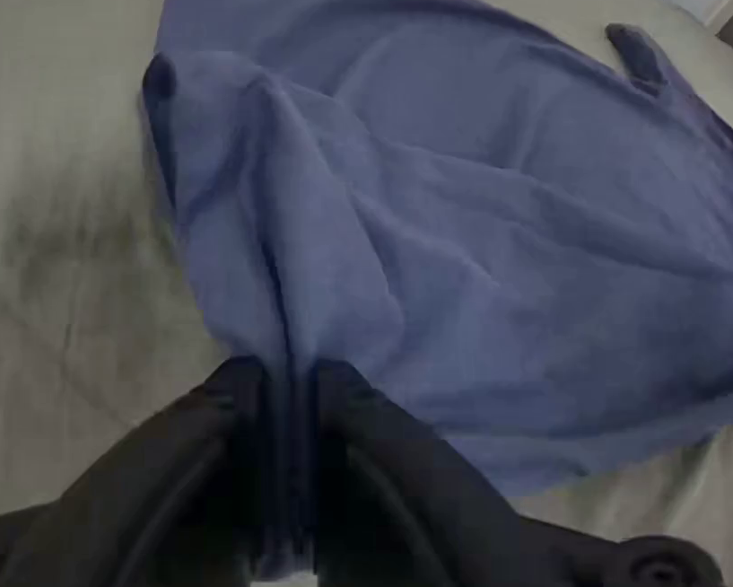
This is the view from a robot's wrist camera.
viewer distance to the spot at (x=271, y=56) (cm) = 22.9
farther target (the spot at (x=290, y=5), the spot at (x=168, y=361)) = spot at (x=290, y=5)
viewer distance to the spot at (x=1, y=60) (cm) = 15.5
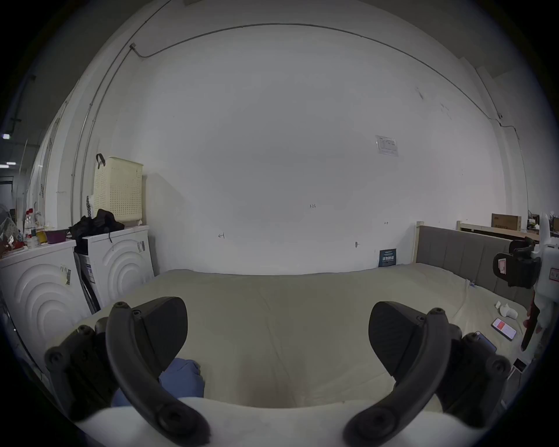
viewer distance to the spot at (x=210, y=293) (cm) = 79.9
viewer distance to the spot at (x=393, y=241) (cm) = 114.8
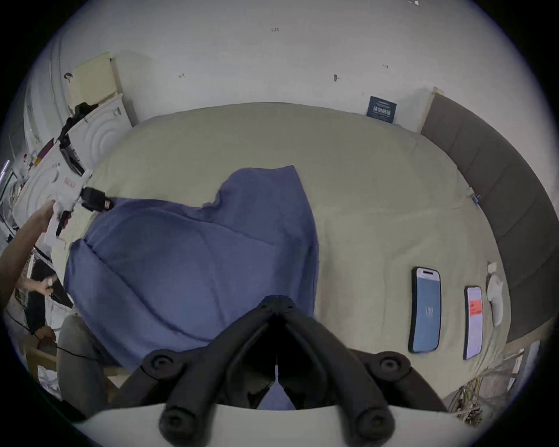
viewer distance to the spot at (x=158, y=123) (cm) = 74.3
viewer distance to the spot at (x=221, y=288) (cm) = 21.8
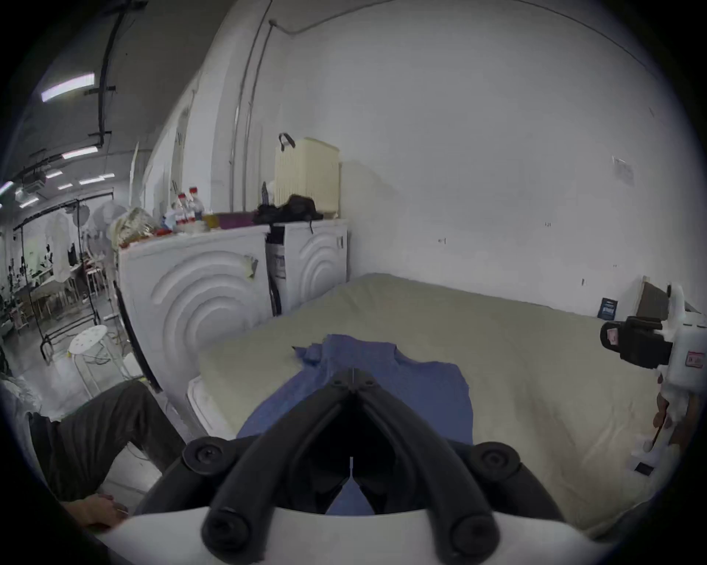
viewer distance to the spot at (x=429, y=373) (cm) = 46.9
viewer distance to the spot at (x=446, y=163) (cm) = 102.6
